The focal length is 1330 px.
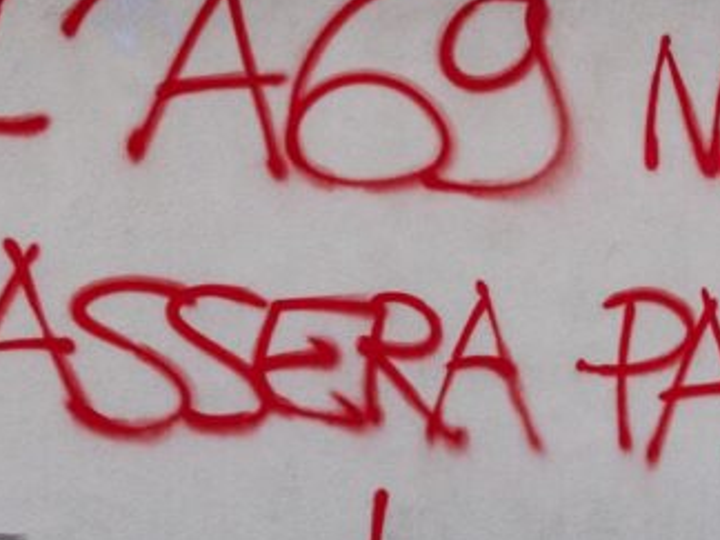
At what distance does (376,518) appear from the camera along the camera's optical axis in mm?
3065

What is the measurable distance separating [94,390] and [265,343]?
38 centimetres

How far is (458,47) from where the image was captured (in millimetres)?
3120

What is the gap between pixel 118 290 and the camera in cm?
298

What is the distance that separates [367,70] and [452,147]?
261 mm

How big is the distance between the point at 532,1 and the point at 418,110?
38 centimetres

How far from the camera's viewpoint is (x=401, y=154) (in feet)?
10.2

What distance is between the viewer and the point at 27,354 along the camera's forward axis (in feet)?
9.66

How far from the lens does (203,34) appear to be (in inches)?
119

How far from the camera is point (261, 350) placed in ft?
9.93

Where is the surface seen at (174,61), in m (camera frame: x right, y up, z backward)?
(-0.40, 0.45, -3.01)

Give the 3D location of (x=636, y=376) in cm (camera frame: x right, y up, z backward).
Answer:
(67, -26, -319)

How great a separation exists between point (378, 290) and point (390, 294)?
0.03 meters

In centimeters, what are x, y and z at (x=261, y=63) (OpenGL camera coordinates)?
(-21, 46, -304)

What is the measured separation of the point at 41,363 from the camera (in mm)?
2951

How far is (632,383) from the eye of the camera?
319 centimetres

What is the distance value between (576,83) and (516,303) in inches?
21.6
